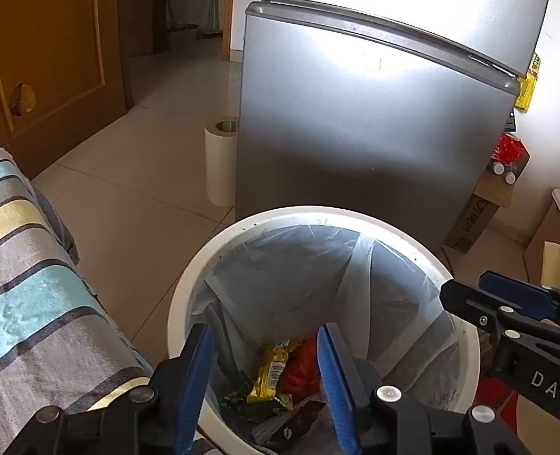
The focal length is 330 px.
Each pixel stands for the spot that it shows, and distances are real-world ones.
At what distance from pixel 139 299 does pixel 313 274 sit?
562mm

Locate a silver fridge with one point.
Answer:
(378,90)

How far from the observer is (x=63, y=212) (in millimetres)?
908

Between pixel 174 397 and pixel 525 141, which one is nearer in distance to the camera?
pixel 174 397

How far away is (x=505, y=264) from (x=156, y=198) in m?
1.233

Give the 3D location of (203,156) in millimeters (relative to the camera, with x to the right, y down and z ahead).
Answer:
(-293, -275, 1207)

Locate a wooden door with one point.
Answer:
(39, 10)

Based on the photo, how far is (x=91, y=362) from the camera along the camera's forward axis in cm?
13.7

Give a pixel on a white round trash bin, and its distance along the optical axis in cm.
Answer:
(187, 280), 23.3 cm

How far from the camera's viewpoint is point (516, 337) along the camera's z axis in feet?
0.306

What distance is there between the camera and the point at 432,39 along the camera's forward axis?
0.398 meters

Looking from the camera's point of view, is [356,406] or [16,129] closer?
[356,406]

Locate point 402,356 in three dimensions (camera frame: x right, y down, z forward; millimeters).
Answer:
(130, 134, 304)

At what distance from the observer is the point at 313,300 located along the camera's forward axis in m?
0.357

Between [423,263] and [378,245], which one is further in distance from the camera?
[378,245]

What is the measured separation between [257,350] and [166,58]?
2586 mm

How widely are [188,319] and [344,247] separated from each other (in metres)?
0.170

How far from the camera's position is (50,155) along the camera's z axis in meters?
1.067

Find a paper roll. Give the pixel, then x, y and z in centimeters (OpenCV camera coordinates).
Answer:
(222, 164), at (-16.1, -17.9, 88.9)

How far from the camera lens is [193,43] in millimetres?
2702

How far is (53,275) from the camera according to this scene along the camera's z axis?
173mm
